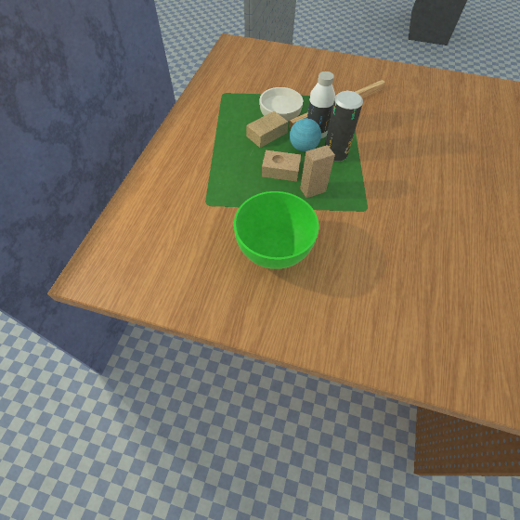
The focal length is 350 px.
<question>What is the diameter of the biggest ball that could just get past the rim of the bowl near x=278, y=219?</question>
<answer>About 5 inches</answer>
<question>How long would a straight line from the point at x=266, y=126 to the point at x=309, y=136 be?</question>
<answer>About 4 inches</answer>
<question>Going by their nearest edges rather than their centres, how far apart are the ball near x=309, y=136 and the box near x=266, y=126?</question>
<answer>About 1 inch</answer>
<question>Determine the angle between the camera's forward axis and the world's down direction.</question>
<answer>About 32 degrees</answer>
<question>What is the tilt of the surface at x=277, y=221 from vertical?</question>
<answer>About 39 degrees</answer>
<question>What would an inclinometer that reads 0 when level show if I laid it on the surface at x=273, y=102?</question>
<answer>About 0 degrees</answer>
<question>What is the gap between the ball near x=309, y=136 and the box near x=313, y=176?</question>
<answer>About 3 inches</answer>
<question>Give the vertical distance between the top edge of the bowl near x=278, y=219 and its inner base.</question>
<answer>About 3 inches</answer>
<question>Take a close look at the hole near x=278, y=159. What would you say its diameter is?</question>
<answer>About 1 inch</answer>
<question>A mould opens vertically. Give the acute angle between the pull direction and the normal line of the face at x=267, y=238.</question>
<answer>About 1 degree</answer>
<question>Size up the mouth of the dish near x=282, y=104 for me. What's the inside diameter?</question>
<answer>About 4 inches</answer>
